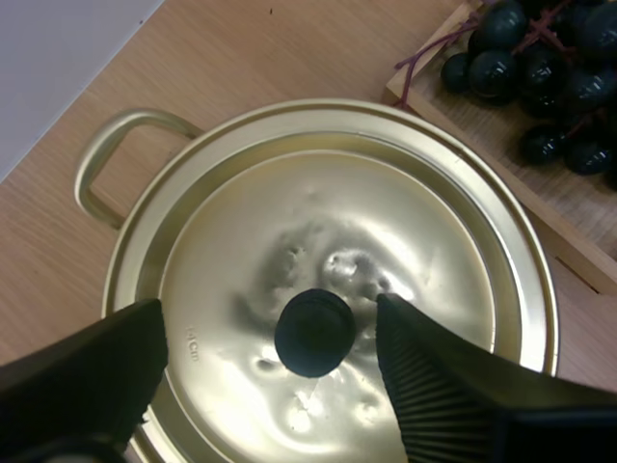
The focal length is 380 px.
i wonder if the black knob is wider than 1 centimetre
yes
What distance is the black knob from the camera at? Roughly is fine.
12 centimetres
